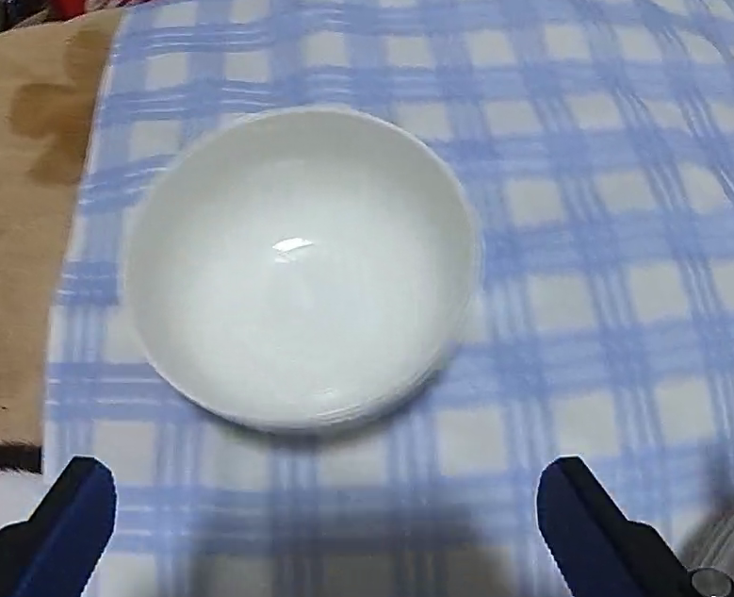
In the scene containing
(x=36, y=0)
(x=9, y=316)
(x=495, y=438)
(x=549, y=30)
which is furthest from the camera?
(x=36, y=0)

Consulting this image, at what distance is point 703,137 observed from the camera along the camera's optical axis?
29.5 cm

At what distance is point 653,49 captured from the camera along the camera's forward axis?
0.323 m

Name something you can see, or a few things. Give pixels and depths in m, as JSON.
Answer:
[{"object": "blue checked tablecloth", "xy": [617, 218], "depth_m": 0.275}, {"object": "white bowl", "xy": [302, 265], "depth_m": 0.267}]

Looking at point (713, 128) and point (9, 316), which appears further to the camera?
point (713, 128)

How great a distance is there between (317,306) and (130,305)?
0.287ft

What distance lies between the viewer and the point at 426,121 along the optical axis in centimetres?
30.8

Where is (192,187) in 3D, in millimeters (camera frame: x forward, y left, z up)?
(235, 73, 47)

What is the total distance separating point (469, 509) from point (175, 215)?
17.1 centimetres

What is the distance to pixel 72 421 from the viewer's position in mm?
235

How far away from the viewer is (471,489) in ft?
0.742

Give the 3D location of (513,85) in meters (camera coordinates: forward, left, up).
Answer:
(0.319, -0.087, 0.125)

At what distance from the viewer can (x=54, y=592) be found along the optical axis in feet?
0.243

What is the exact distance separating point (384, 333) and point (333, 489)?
0.234 feet

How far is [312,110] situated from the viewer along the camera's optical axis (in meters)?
0.239

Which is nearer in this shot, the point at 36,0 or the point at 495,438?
the point at 495,438

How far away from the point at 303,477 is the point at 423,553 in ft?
0.193

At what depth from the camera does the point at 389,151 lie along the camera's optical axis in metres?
0.240
